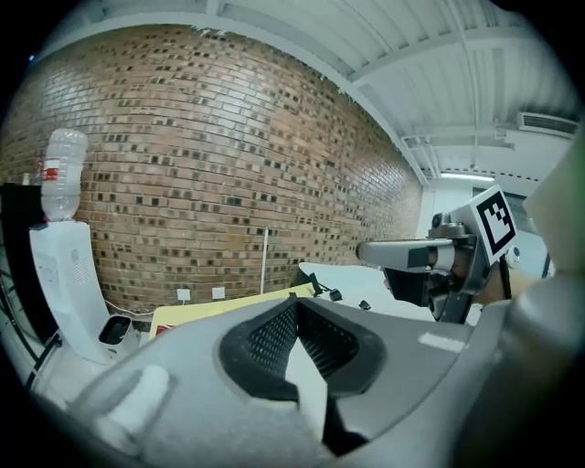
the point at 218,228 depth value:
81.5 cm
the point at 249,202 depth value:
88.0 cm
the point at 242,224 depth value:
88.9 cm
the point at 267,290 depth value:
109.0 cm
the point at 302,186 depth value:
105.6 cm
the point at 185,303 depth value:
76.2 cm
